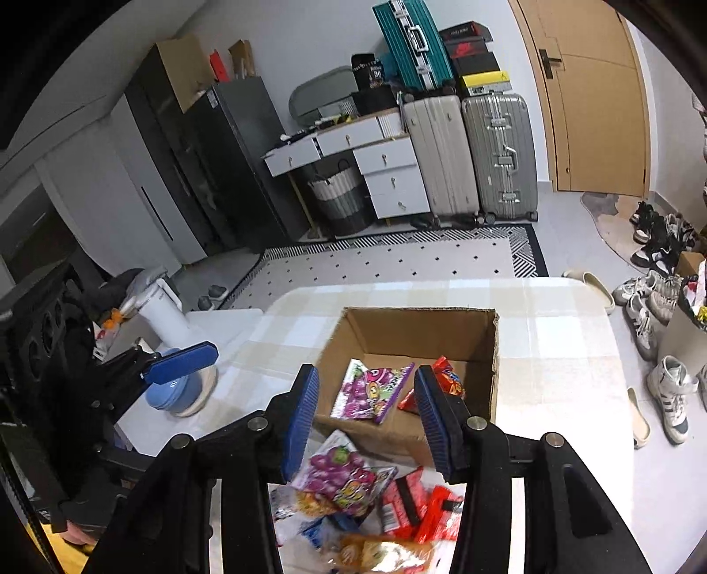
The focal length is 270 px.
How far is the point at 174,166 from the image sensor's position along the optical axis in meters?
2.10

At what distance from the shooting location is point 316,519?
9.64 inches

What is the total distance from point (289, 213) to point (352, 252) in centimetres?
78.4

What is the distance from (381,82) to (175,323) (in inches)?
69.85

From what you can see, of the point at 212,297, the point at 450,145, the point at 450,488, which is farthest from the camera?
the point at 212,297

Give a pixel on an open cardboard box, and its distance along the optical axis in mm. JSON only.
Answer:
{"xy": [410, 326], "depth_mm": 377}

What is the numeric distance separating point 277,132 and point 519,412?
2.56 m

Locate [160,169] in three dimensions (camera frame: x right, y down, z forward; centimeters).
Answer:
(-237.1, -158.0, 215.6)

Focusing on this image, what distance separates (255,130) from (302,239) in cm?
109.4

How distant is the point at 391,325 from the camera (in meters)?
0.39

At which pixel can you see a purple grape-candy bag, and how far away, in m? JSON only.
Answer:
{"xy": [375, 390], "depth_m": 0.366}

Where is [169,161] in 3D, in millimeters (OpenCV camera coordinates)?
(-2138, -1574, 2063)

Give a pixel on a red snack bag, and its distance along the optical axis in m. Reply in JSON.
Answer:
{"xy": [449, 382], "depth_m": 0.333}

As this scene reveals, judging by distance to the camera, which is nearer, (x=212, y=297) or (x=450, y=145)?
(x=450, y=145)

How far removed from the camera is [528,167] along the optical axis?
127.4 centimetres

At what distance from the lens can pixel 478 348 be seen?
355 mm

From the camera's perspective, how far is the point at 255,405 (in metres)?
0.46

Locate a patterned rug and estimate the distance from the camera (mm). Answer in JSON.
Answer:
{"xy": [397, 260], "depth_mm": 1632}

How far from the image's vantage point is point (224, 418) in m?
0.46

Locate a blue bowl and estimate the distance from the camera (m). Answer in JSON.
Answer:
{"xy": [172, 393], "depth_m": 0.532}

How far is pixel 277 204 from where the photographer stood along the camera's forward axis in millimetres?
2096

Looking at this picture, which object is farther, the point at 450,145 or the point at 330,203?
the point at 330,203
